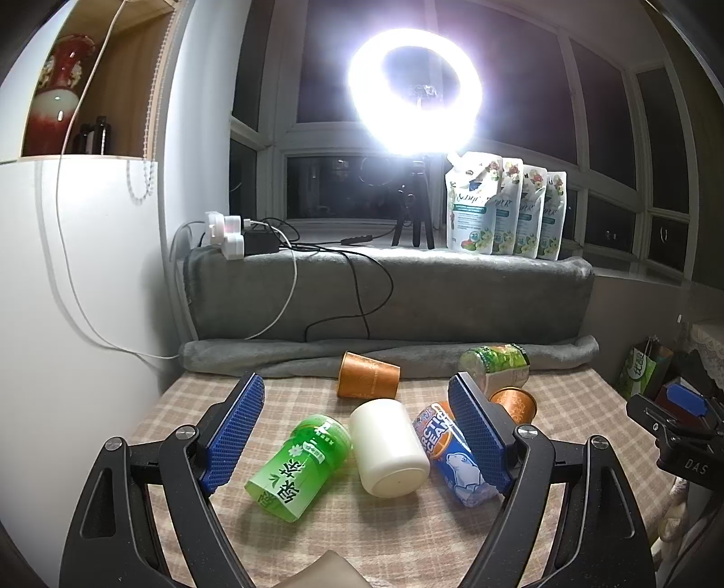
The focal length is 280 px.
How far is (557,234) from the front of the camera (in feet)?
1.755

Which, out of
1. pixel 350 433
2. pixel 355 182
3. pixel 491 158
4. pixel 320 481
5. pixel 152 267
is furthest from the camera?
pixel 355 182

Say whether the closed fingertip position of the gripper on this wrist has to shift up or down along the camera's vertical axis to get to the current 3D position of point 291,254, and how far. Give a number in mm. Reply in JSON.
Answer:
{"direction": "up", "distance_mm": 112}

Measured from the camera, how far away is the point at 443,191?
43.64 inches

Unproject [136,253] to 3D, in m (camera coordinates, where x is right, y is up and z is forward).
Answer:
(-0.378, 0.081, 0.363)

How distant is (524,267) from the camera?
0.449 meters

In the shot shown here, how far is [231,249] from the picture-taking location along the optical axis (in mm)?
424

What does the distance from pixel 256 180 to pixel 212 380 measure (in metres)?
0.908

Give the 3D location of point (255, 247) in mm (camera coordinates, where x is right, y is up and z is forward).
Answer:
(-175, 92, 452)

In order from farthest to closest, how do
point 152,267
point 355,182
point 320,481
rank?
point 355,182, point 152,267, point 320,481

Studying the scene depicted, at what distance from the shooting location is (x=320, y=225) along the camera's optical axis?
47.35 inches

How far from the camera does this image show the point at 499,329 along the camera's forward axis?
1.583 feet

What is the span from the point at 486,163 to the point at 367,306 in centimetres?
39.7

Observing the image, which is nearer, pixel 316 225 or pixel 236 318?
pixel 236 318

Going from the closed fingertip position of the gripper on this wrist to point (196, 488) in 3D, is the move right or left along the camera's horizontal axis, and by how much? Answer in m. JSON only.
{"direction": "left", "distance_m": 0.041}

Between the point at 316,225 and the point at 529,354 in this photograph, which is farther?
the point at 316,225

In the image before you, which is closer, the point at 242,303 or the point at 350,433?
the point at 350,433

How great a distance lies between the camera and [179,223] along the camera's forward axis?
47.9cm

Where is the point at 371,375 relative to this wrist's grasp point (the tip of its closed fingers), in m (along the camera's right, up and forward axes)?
(0.021, -0.070, 0.254)

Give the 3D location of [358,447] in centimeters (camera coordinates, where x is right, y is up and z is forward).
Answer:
(0.2, -15.4, 26.4)

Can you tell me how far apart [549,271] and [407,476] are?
0.455 metres

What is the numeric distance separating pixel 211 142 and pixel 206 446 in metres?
0.729

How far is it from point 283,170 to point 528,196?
97.5 cm

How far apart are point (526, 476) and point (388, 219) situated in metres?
1.240

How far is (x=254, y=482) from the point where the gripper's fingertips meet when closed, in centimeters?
16.9

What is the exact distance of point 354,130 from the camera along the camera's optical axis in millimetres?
1031

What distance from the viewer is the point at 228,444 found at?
0.258ft
